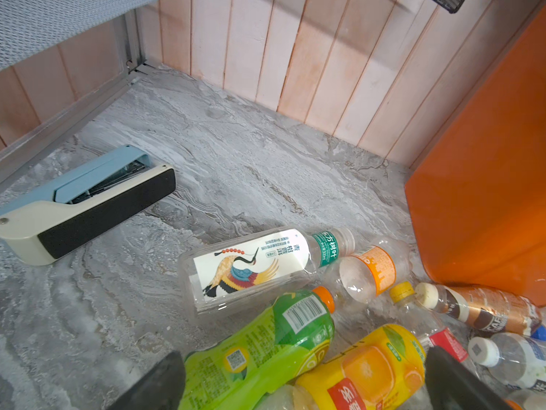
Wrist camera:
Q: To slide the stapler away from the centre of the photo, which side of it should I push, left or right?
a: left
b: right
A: b
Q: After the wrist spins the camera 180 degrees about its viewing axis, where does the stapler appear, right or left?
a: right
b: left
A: a
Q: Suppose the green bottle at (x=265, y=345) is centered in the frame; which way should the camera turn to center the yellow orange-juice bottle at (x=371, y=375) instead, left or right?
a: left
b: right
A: b
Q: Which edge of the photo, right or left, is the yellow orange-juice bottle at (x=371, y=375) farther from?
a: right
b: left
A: b
